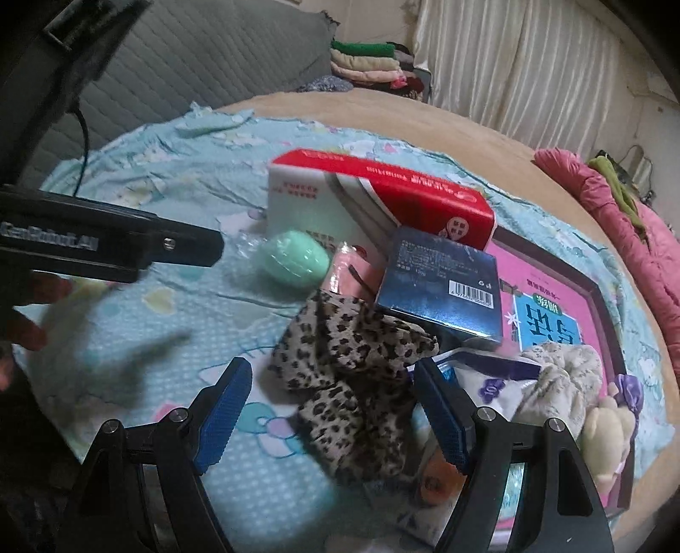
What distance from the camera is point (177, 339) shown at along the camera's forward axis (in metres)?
0.162

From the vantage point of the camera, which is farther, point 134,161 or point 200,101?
point 200,101

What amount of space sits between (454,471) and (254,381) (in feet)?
0.413

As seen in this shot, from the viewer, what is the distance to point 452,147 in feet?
1.913

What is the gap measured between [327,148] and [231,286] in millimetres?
355

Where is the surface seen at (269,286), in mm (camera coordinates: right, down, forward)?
(-52, -4, 203)

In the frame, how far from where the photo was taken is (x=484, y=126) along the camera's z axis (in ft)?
3.852

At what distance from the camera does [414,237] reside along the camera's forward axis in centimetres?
16.4

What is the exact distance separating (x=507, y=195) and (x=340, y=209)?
44.9 centimetres

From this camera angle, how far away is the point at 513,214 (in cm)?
37.0

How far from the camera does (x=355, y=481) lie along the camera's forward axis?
0.116m

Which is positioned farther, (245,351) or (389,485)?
(245,351)

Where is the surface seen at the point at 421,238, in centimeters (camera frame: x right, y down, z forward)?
(5.7, -3.4, 16.3)

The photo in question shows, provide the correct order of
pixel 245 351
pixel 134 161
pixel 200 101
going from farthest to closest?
pixel 200 101 → pixel 134 161 → pixel 245 351

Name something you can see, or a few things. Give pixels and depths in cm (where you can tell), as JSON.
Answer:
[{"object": "cream scrunchie", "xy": [561, 374]}, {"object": "framed pink board", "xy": [548, 272], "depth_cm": 25.6}, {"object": "dark blue box", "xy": [442, 289], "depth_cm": 13.7}, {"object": "pink roll", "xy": [344, 272], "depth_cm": 17.9}]

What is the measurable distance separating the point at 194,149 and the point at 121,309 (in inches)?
14.79

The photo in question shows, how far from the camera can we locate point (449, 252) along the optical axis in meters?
0.157

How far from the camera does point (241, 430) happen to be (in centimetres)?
12.8
